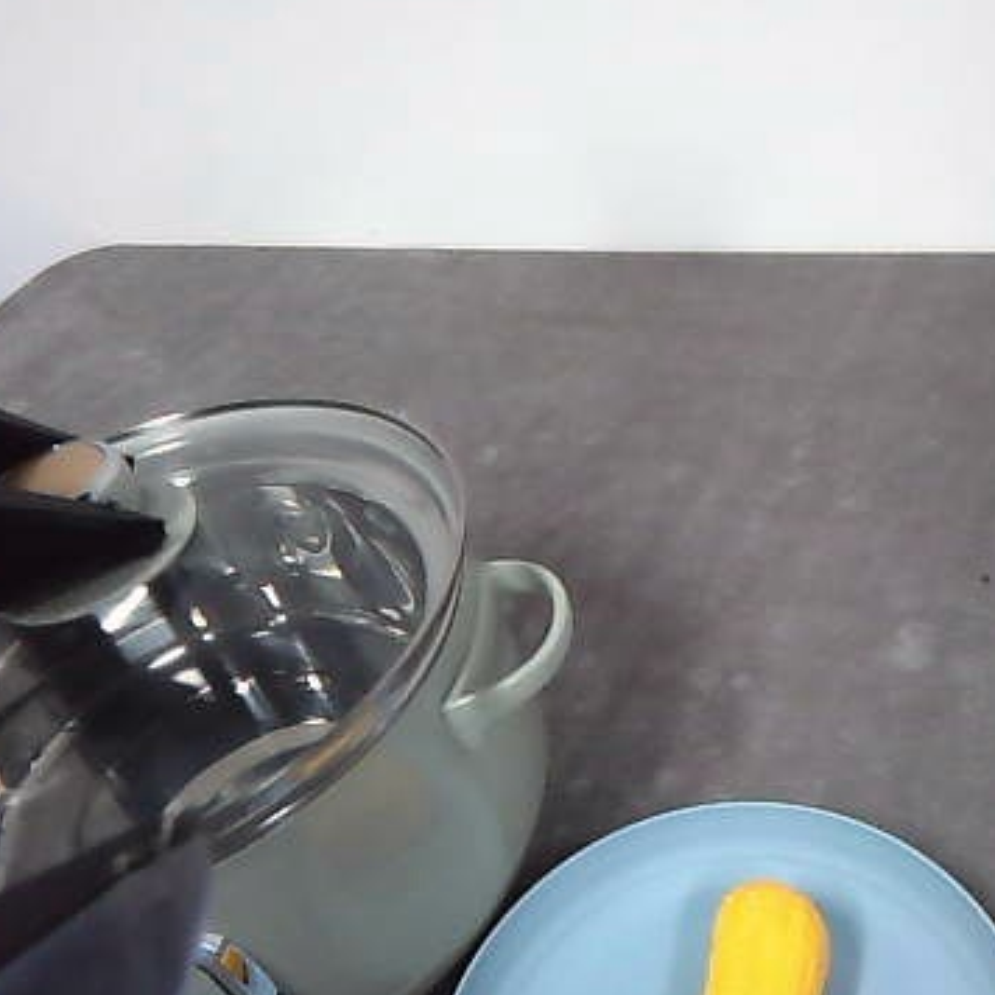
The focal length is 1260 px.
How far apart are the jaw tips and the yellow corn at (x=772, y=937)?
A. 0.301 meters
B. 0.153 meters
A.
